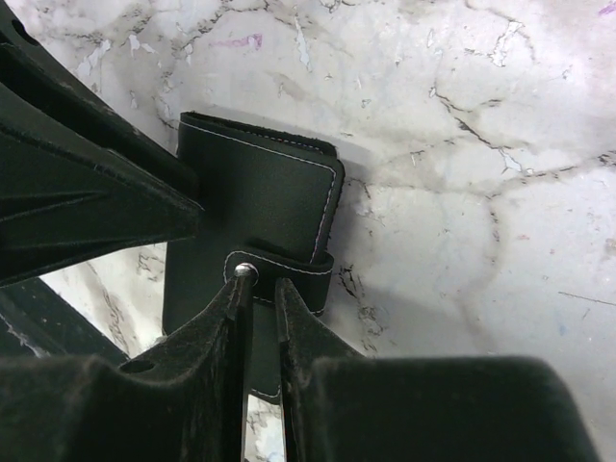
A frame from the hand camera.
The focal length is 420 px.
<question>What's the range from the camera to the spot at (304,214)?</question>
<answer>approx. 14.9 cm</answer>
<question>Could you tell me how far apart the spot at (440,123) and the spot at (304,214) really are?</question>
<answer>approx. 5.3 cm</answer>
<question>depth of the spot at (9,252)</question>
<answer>approx. 13.3 cm</answer>
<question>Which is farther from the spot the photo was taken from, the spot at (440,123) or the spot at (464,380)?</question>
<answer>the spot at (440,123)</answer>
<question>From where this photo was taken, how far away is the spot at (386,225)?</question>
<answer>approx. 15.2 cm</answer>
